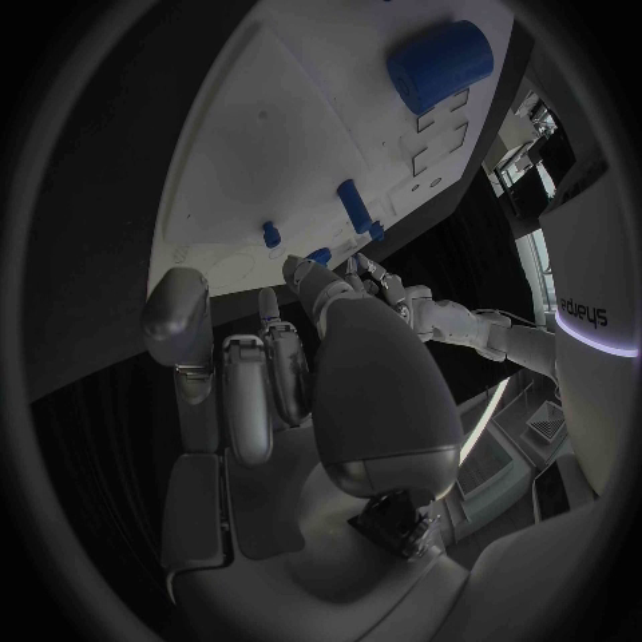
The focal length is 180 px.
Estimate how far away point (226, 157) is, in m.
0.068
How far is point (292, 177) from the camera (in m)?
0.104
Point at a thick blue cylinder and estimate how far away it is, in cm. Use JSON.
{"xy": [348, 194], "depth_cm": 13.3}
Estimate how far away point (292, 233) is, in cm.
16.8
